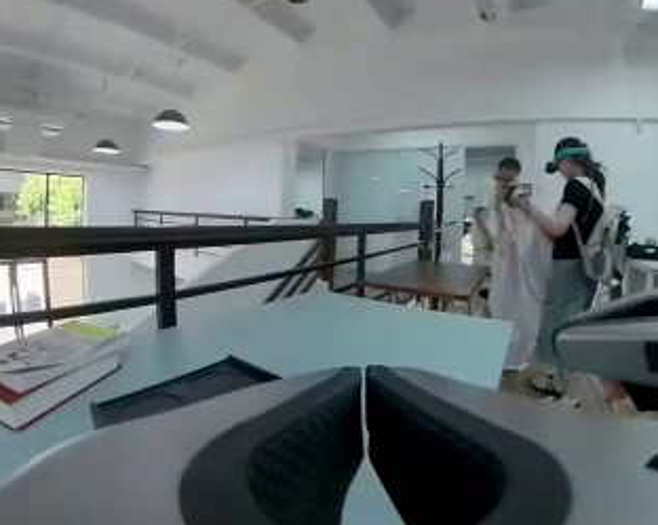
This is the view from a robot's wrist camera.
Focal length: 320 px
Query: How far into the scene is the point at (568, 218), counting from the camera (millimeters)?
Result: roughly 1444 mm
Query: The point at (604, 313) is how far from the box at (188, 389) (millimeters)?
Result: roughly 507 mm
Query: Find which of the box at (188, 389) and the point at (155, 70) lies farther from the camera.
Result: the point at (155, 70)
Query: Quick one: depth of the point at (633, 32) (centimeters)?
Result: roughly 201.1 cm
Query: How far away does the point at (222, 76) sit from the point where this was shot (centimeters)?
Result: roughly 522.8 cm
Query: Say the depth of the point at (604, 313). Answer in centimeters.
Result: roughly 16.8 cm
